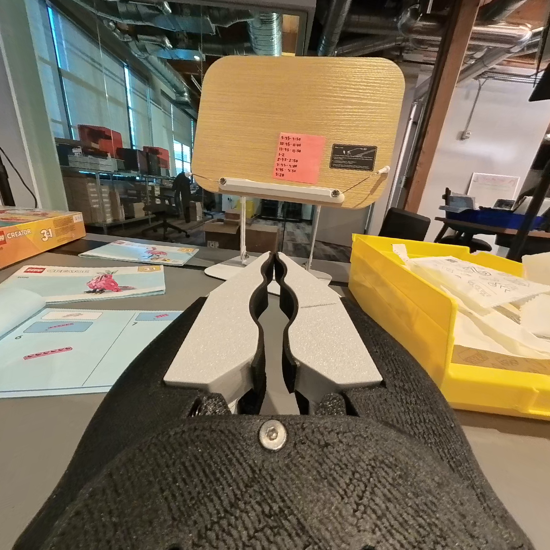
Which lies at a shorter distance from the camera: the wooden book stand at (297,119) or the open instruction booklet at (74,342)? Answer: The open instruction booklet, by the look of it.
is the grey bench at (59,431) behind the surface at (67,83) depth-wise
Yes or no? Answer: no
I want to know how far the surface at (106,253) is from the camera. Answer: 466 millimetres from the camera.
Check if the surface at (300,108) is closer to camera than the surface at (516,312). Yes or no? Answer: no
What depth does the camera see the surface at (362,308) at? Answer: Somewhere near 357 millimetres.
Checking: how far is the surface at (79,12) from my camera right now? Answer: It's about 3155 millimetres away.
